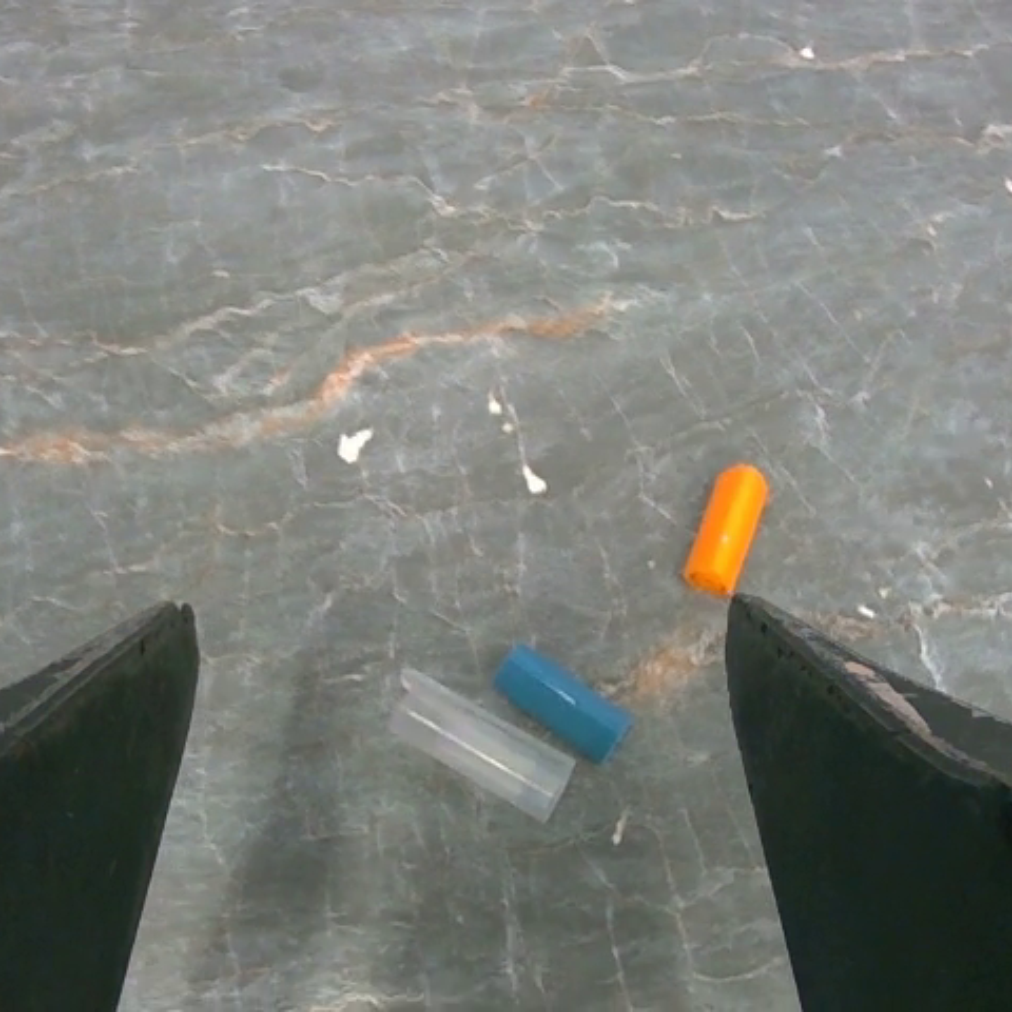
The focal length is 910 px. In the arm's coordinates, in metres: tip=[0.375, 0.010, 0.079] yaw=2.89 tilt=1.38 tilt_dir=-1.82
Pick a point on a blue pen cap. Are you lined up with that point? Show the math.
Blue pen cap: at (534, 684)
Where the gripper would land if lowered straight down: (467, 714)
Offset right in the image ≈ 0.015 m
Offset up in the image ≈ 0.006 m
Image right, in the arm's axes = (cos(yaw), sin(yaw)) = (cos(2.89), sin(2.89)) = (-0.969, 0.249)
Image up, in the arm's axes = (-sin(yaw), cos(yaw)) = (-0.249, -0.969)
Move = offset right · image right + offset up · image up = 0.015 · (-0.969, 0.249) + 0.006 · (-0.249, -0.969) = (-0.016, -0.002) m
Target = tip + move = (0.375, 0.010) + (-0.016, -0.002) = (0.359, 0.008) m
Distance to move = √((-0.016)² + (-0.002)²) = 0.016 m
Lined up (within 0.02 m)? 0.016 < 0.02, so yes
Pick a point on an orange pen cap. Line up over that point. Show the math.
Orange pen cap: at (738, 494)
Where the gripper would land if lowered straight down: (467, 714)
Offset right in the image ≈ 0.065 m
Offset up in the image ≈ 0.051 m
Image right, in the arm's axes = (cos(yaw), sin(yaw)) = (cos(2.89), sin(2.89)) = (-0.969, 0.249)
Image up, in the arm's axes = (-sin(yaw), cos(yaw)) = (-0.249, -0.969)
Move = offset right · image right + offset up · image up = 0.065 · (-0.969, 0.249) + 0.051 · (-0.249, -0.969) = (-0.076, -0.033) m
Target = tip + move = (0.375, 0.010) + (-0.076, -0.033) = (0.299, -0.023) m
Distance to move = √((-0.076)² + (-0.033)²) = 0.083 m
Lined up before moving (within 0.02 m)? 0.083 ≥ 0.02, so no
